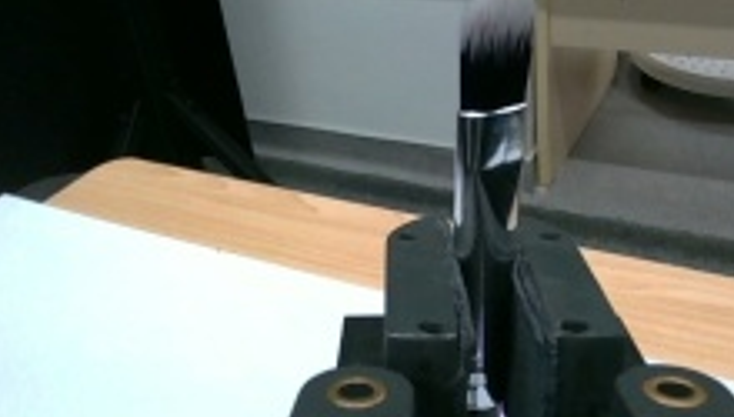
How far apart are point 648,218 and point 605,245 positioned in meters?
0.126

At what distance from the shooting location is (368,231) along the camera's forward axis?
1.538 feet

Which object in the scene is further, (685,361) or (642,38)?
(642,38)

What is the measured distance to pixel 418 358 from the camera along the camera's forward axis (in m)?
0.078

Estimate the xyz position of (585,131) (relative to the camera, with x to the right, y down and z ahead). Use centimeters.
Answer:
(52.2, -18.2, 170.5)

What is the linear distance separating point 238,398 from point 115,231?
0.189 metres

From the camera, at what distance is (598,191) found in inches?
58.50

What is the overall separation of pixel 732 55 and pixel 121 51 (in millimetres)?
1144

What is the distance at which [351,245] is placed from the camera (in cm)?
45.6

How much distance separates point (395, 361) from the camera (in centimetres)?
7.9

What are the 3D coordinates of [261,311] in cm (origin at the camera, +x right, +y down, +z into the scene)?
(-5.5, 5.5, 38.8)

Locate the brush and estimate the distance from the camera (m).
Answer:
(492, 118), 0.102 m

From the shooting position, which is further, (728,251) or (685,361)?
(728,251)

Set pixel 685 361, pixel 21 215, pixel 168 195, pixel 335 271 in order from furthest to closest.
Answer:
pixel 168 195 → pixel 21 215 → pixel 335 271 → pixel 685 361

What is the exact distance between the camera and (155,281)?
42.5 centimetres

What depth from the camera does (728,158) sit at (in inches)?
60.08

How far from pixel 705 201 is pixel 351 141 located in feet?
2.572

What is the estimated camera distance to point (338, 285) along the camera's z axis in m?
0.397
